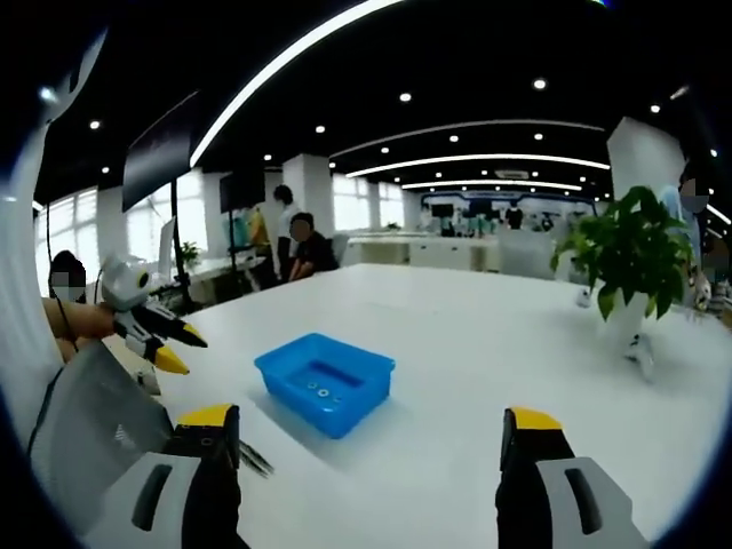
Point (279, 445) appears at a camera distance of 224 millimetres.
Weighing point (562, 349) against point (235, 271) for camera distance, the nearer is point (562, 349).
By my estimate, point (313, 478) is 183 millimetres from the camera.
The photo places point (422, 387) at a depth of 325 millimetres.
Of point (231, 424) and point (506, 165), the camera is closer to point (231, 424).
